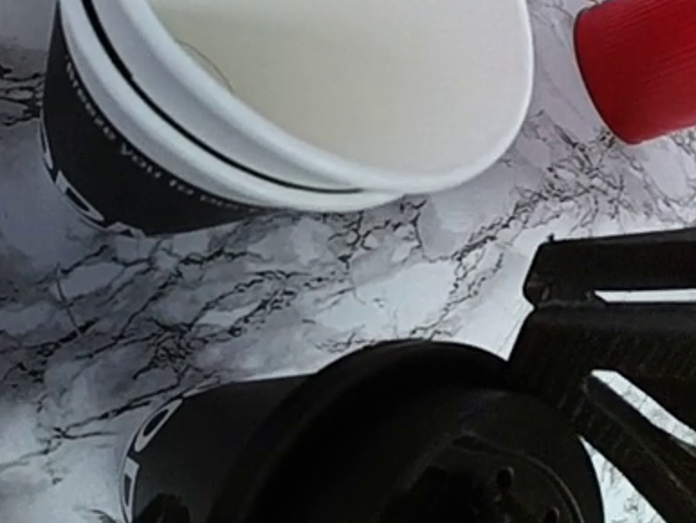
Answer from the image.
Give me the depth of the surface at (x=687, y=282).
1. 121 millimeters
2. 64 millimeters
1.
Say the depth of the surface at (x=145, y=229).
1. 242 millimeters
2. 155 millimeters
2.
Determine the distance from the surface at (x=107, y=466) to the surface at (x=18, y=341).
1. 9 millimeters
2. 27 millimeters
3. 15 millimeters
4. 47 millimeters
4.
Need to know how much deeper the surface at (x=264, y=220) is than the surface at (x=531, y=395).
1. 112 millimeters
2. 64 millimeters
1.
Could you check which is nearer to the camera, the surface at (x=107, y=466) or the surface at (x=444, y=150)?
1. the surface at (x=107, y=466)
2. the surface at (x=444, y=150)
2.
